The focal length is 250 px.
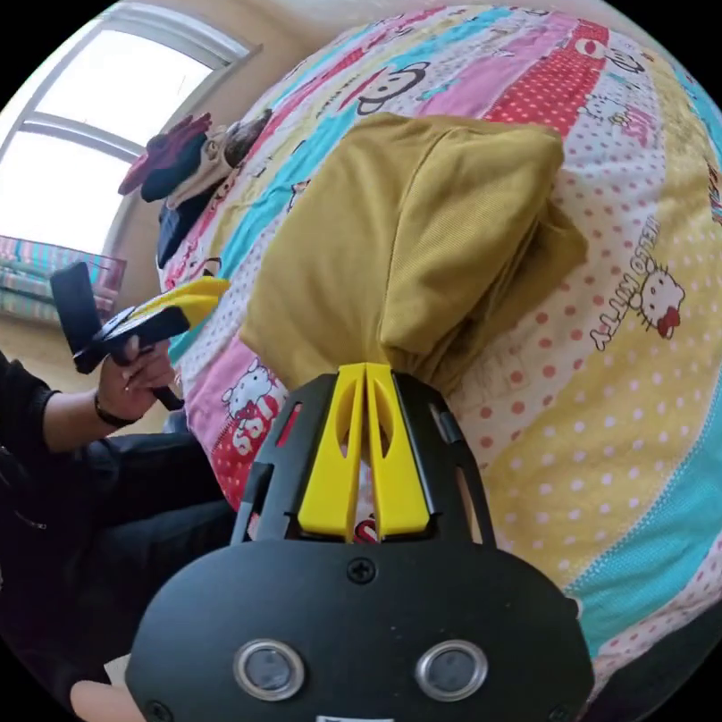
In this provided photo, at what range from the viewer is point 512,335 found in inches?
5.79

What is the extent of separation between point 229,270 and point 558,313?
43.8 cm

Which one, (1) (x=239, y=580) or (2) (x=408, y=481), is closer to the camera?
(1) (x=239, y=580)

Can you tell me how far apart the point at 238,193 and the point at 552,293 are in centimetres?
60.7

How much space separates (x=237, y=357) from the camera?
0.293 m

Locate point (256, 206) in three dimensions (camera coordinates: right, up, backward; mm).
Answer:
(-187, 278, -382)

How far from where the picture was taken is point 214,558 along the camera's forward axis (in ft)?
0.133

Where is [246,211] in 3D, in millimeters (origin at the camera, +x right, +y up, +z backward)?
(-216, 286, -401)

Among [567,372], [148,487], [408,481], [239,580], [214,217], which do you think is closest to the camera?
[239,580]

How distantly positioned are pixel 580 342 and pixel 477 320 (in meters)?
0.071

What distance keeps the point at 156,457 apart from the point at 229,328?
0.247 meters

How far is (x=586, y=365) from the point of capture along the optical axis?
11.6cm

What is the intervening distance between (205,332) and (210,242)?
25.9 cm

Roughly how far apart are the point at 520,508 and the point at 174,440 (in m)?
0.490

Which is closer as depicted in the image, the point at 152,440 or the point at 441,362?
the point at 441,362

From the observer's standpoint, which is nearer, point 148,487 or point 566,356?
point 566,356

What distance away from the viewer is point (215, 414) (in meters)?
0.291

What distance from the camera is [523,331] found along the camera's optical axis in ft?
0.472

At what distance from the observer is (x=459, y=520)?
2.20 inches

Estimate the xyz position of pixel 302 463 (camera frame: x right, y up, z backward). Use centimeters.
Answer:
(-1.8, -3.1, -7.2)

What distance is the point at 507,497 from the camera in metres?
0.130

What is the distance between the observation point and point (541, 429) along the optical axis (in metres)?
0.128

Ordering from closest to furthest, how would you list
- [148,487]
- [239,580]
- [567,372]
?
[239,580] → [567,372] → [148,487]
